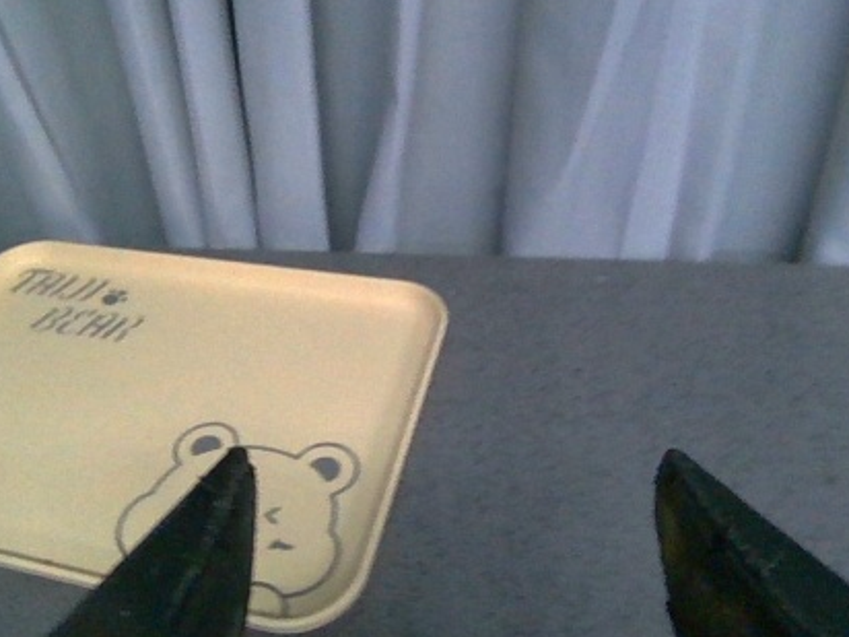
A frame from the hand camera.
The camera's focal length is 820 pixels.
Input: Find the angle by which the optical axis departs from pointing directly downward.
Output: About 51°
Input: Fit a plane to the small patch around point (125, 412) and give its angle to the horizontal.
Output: About 1°
